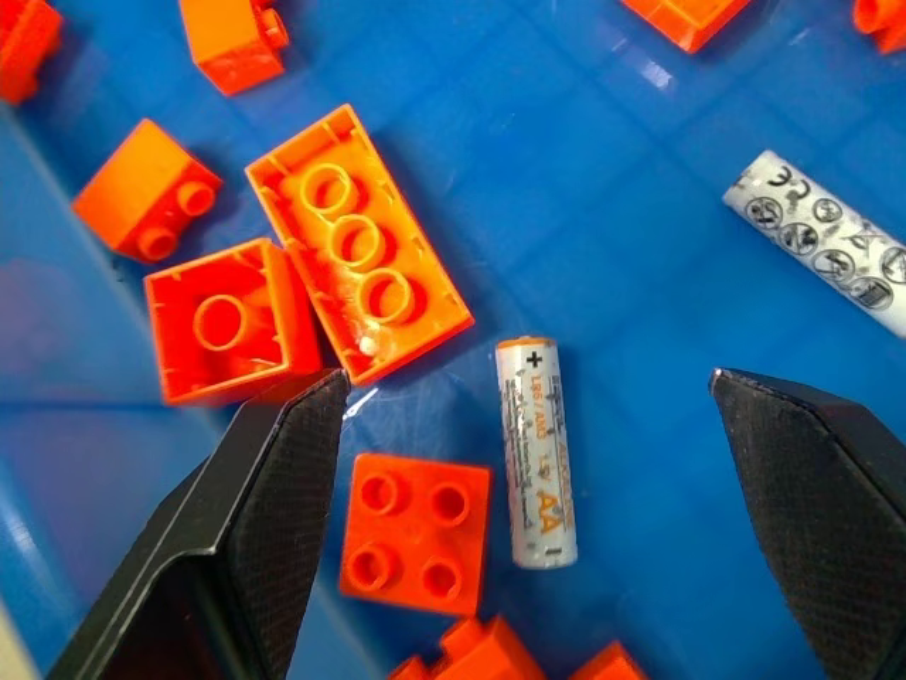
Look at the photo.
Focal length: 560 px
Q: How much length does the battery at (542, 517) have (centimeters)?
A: 5 cm
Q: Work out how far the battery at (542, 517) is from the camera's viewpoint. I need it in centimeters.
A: 12 cm
